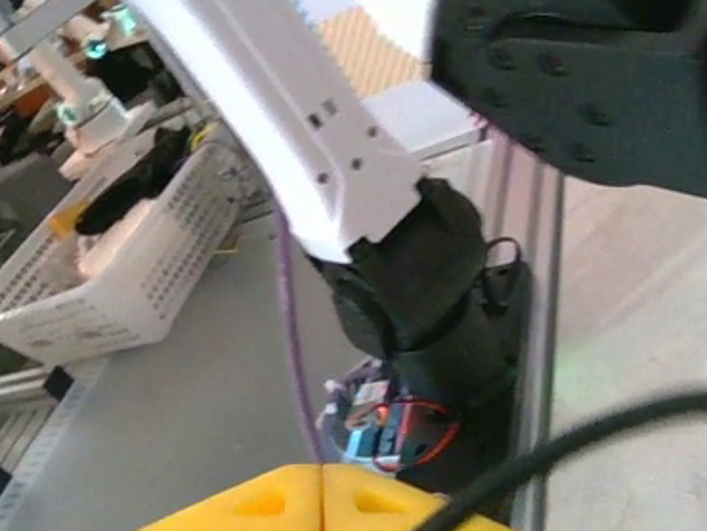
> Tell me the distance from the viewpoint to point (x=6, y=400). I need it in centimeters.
79.4 centimeters
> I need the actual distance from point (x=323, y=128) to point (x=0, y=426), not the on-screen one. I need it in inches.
24.3 inches
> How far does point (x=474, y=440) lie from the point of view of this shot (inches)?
16.8 inches
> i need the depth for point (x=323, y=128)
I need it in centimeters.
33.9 centimeters
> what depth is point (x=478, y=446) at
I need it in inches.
16.6 inches
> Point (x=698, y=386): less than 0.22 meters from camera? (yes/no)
No
